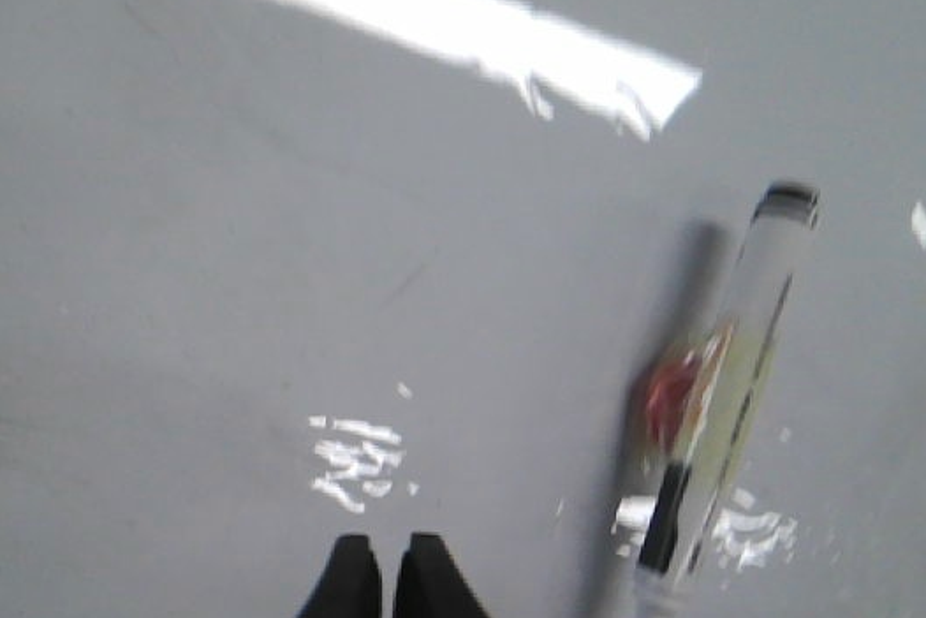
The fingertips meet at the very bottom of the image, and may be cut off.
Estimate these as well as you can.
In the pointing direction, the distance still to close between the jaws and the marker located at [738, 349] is 12 cm.
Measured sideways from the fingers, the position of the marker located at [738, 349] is 10 cm right.
